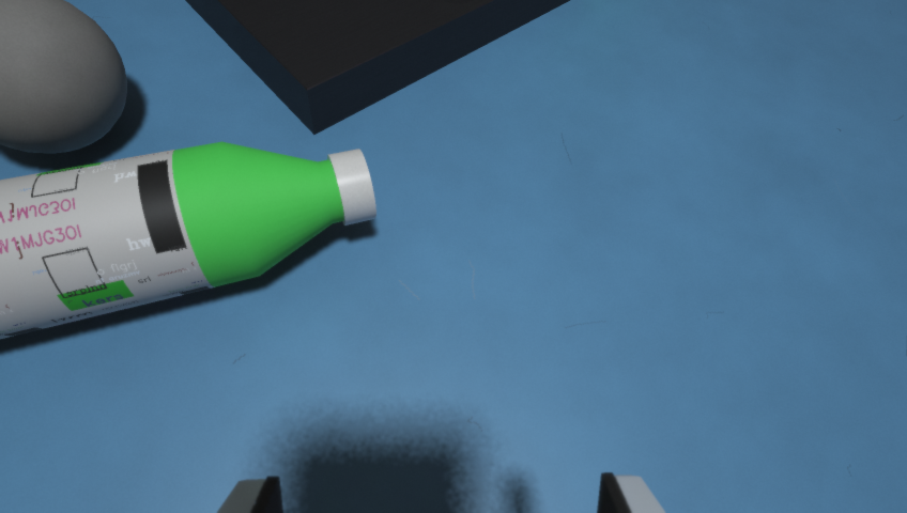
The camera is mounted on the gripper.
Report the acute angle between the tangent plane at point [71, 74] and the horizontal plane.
~63°.
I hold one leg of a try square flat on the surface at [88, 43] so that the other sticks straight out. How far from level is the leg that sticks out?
~28°.
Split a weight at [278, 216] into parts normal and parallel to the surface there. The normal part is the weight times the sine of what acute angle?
~36°.
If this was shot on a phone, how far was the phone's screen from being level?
~31°.
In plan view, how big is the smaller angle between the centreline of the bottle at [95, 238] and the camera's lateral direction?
~20°.
